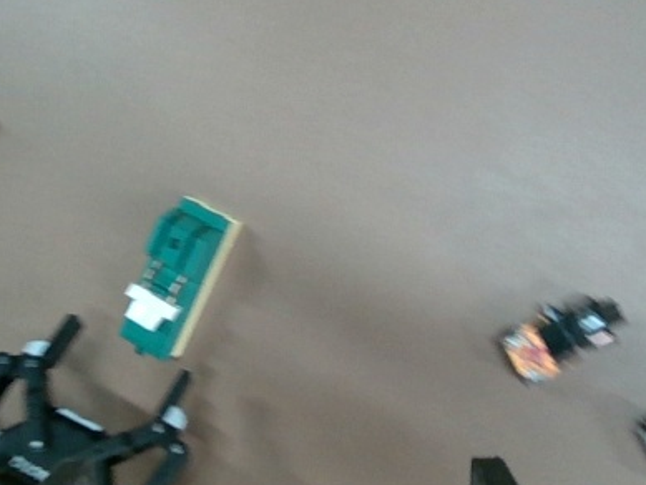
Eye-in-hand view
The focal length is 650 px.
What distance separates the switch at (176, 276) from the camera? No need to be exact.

48 centimetres.

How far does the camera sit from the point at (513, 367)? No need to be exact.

45 centimetres, roughly.

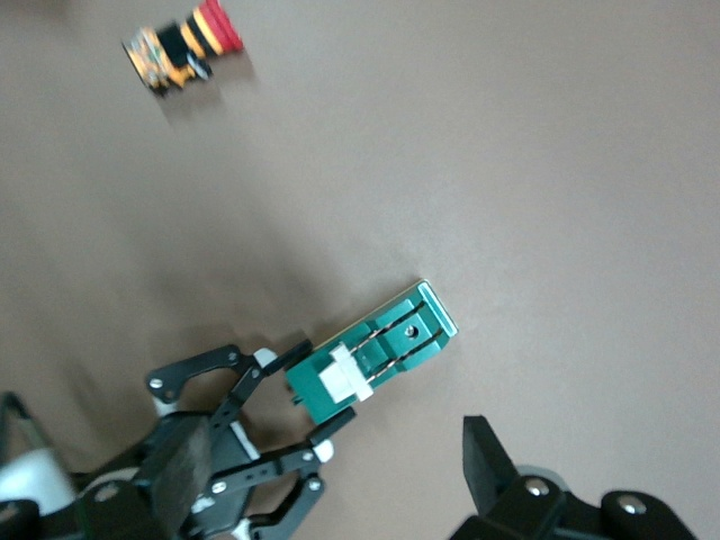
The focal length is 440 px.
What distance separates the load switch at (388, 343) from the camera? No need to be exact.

28 centimetres.

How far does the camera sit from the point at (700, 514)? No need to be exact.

33 centimetres, roughly.

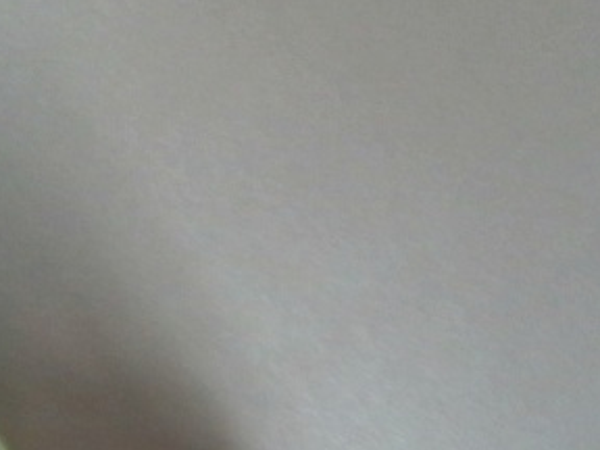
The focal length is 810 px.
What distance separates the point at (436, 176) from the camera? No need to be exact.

26 centimetres.

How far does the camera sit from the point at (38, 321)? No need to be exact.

23 centimetres, roughly.

